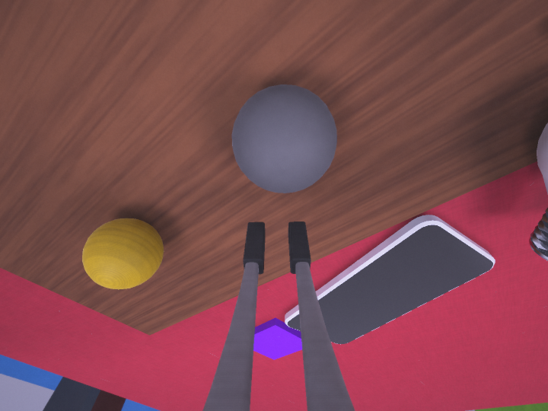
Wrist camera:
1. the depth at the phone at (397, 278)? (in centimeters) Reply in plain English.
The range from the camera to the phone at (397, 278) is 17.3 cm.
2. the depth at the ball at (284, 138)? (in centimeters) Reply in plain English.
The range from the camera to the ball at (284, 138) is 7.9 cm.
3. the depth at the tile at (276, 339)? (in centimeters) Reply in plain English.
The range from the camera to the tile at (276, 339) is 23.9 cm.
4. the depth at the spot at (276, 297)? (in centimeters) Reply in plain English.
The range from the camera to the spot at (276, 297) is 20.6 cm.
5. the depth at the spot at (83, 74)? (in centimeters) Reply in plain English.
The range from the camera to the spot at (83, 74) is 10.5 cm.
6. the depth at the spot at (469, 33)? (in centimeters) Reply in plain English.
The range from the camera to the spot at (469, 33) is 9.2 cm.
